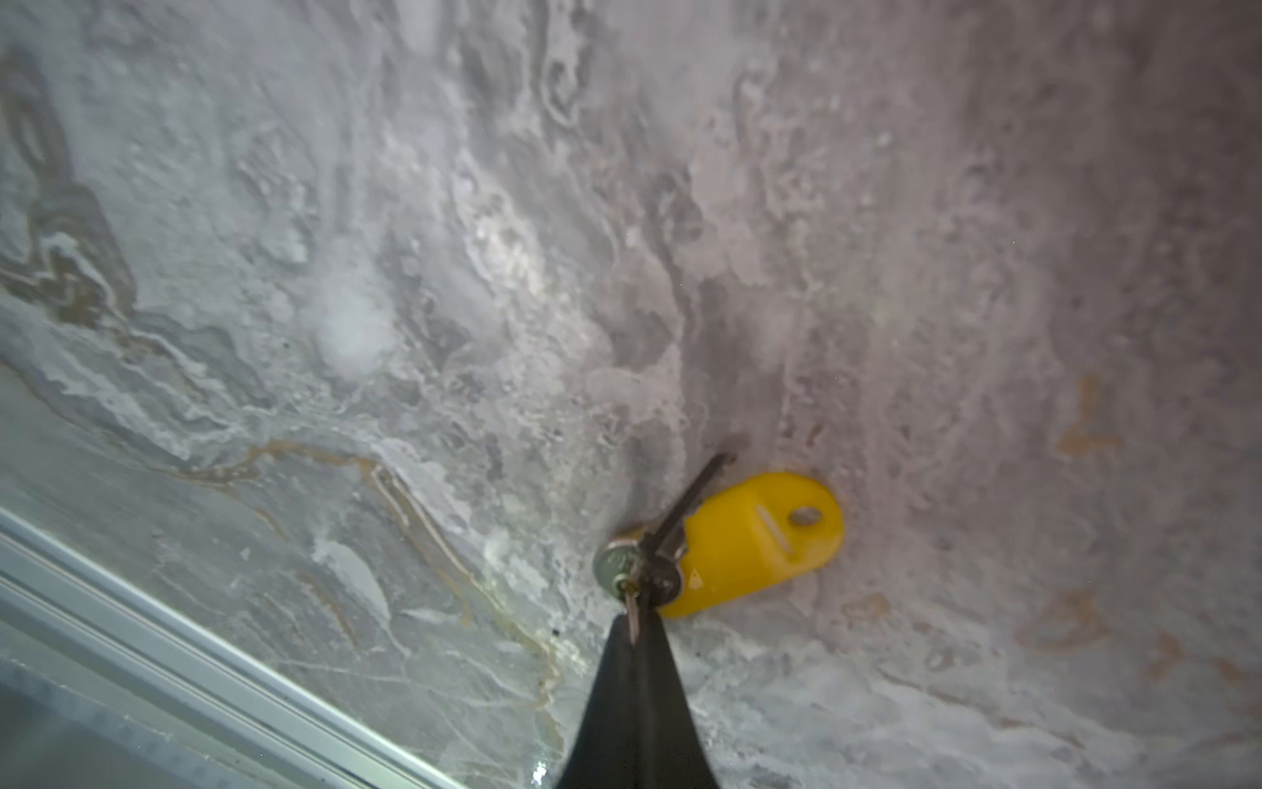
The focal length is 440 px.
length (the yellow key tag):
0.03 m
